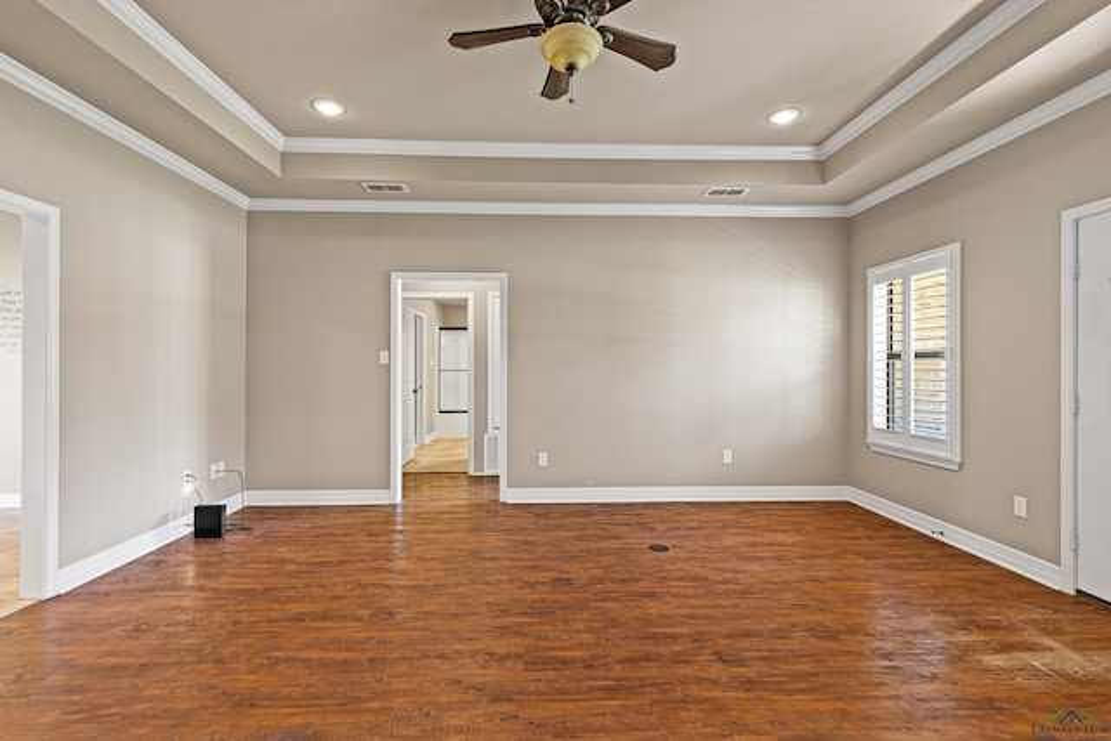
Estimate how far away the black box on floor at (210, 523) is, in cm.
389.6
